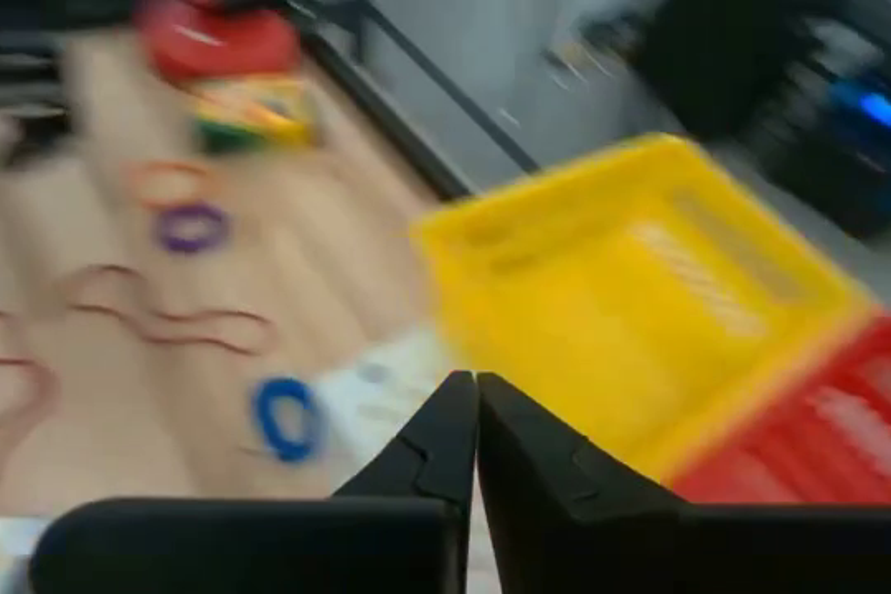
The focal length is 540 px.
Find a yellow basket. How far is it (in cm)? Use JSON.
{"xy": [636, 294], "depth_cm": 26.6}
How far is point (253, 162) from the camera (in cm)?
47.1
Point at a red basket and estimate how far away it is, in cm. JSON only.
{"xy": [855, 443], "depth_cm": 23.0}
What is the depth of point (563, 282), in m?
0.260
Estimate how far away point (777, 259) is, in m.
0.232
